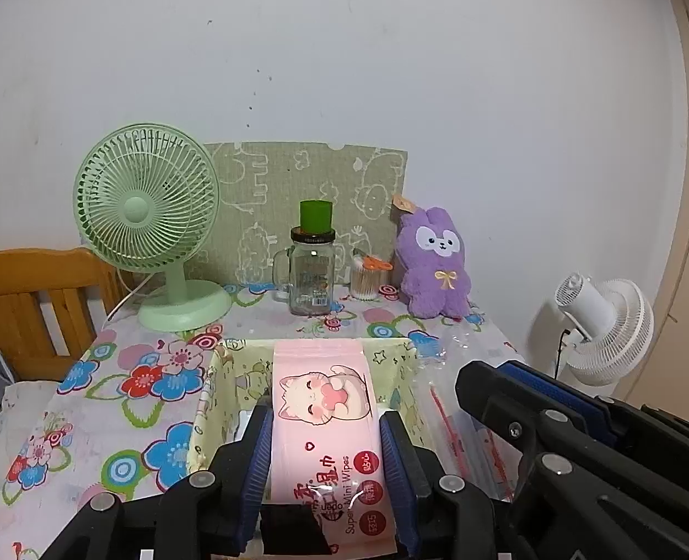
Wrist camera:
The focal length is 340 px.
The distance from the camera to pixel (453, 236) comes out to sixty-three centimetres.
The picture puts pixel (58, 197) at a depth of fifty-two centimetres.
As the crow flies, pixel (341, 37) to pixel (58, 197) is sixty-six centimetres.
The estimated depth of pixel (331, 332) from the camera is fifty-three centimetres.
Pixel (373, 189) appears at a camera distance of sixty-five centimetres.
